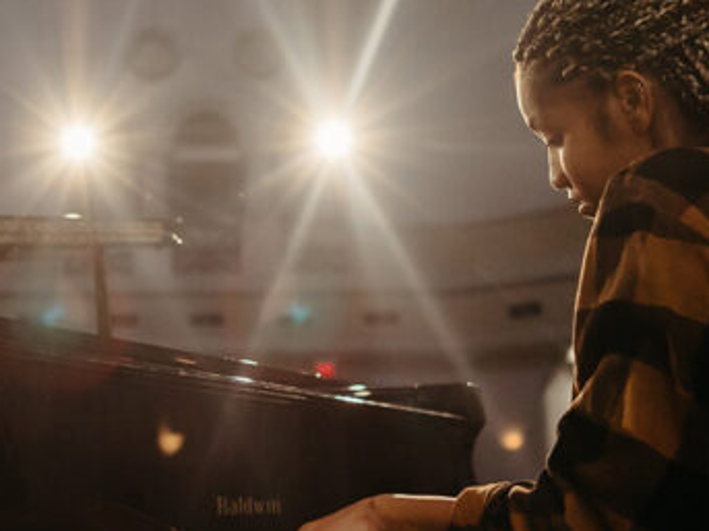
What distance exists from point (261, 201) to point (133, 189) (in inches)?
58.5

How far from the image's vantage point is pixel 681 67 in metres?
1.59

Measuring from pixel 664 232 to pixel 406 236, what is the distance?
1285 centimetres

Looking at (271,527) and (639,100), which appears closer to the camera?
(639,100)

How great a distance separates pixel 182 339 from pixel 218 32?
359cm

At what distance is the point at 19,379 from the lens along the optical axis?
1.84 m

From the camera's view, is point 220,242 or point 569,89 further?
point 220,242

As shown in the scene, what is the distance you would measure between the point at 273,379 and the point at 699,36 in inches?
48.3

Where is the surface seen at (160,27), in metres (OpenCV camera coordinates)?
(-2.25, -2.75, 14.40)

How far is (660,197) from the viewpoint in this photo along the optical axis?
4.69 feet

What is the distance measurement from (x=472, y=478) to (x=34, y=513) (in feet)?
5.23

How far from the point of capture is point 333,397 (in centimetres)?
249

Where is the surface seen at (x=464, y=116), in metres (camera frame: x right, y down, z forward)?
(1.21, -1.67, 14.36)

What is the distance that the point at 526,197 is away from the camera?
13.9 m

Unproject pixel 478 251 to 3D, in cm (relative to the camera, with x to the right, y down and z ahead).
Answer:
(132, -16, 1393)

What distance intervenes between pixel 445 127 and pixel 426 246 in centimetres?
139

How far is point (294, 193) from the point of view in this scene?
14.3m

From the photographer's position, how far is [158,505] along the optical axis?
2054 mm

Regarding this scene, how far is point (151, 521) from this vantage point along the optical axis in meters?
1.79

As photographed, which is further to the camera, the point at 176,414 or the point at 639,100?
the point at 176,414

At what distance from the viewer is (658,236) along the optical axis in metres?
1.40

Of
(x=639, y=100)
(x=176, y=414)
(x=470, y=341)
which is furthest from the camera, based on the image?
(x=470, y=341)

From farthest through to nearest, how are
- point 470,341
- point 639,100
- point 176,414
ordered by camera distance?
point 470,341
point 176,414
point 639,100
